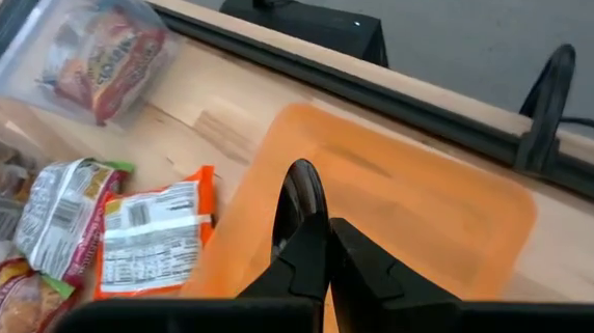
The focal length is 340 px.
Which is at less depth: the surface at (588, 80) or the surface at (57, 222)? The surface at (57, 222).
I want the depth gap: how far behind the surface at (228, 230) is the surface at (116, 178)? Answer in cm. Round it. ~5 centimetres.
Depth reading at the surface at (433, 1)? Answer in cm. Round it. ~129 centimetres.
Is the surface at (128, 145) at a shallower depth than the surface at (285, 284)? No.
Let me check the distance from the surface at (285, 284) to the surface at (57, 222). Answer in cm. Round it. ~39 centimetres.
